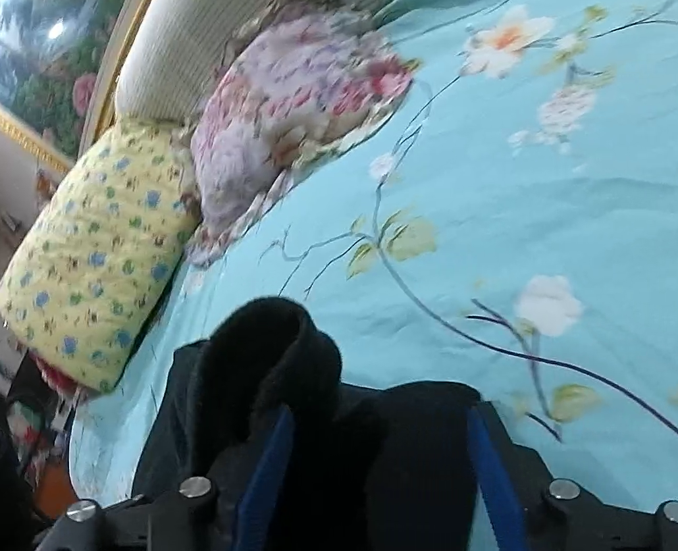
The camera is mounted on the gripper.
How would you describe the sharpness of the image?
Somewhat soft, with limited fine detail
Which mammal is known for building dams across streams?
The beaver
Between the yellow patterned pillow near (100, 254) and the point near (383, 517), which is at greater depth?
The yellow patterned pillow.
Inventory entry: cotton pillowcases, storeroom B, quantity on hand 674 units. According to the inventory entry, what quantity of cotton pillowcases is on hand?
The entry records 674 units of cotton pillowcases on hand.
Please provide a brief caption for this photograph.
Gripper over dark fabric on a bed
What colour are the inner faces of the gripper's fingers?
The inner faces of the gripper's fingers are blue.
